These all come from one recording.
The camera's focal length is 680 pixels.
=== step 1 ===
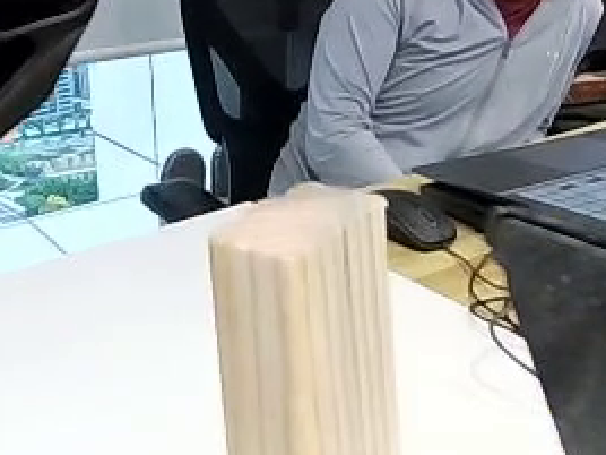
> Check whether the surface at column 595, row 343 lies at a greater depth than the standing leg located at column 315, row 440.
Nope
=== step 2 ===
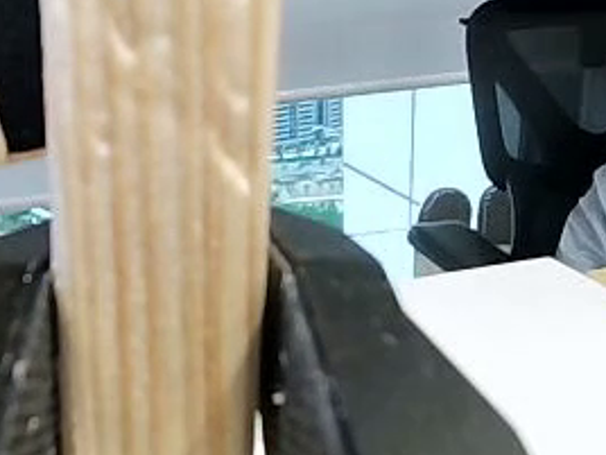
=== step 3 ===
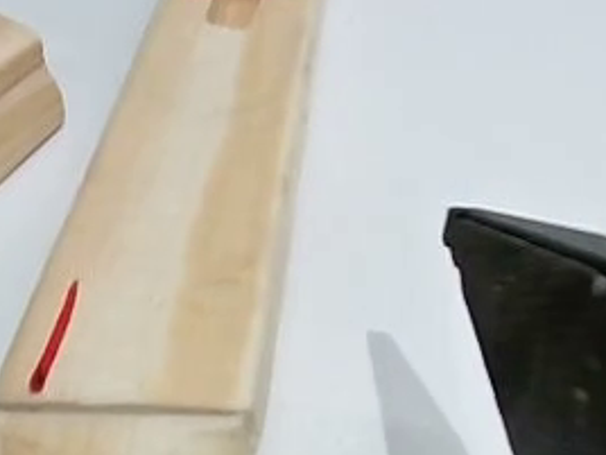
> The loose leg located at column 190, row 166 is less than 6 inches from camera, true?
Yep
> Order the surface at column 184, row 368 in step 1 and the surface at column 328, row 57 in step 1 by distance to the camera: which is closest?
The surface at column 184, row 368 in step 1
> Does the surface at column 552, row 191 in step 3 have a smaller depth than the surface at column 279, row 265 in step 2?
Nope
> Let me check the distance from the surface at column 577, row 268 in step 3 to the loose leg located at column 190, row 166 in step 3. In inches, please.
2.5 inches
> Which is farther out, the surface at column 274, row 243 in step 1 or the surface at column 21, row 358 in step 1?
The surface at column 21, row 358 in step 1
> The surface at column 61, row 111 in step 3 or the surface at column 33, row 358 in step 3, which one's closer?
The surface at column 33, row 358 in step 3
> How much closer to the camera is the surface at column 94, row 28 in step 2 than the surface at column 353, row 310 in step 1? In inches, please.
2.6 inches
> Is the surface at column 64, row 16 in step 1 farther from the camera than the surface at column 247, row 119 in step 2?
Yep
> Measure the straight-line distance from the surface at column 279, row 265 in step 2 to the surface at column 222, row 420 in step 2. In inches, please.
0.7 inches
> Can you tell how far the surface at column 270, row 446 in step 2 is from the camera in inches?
3.2 inches
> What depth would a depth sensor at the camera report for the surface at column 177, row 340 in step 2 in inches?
2.9 inches
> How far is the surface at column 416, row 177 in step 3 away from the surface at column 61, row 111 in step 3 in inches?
3.1 inches
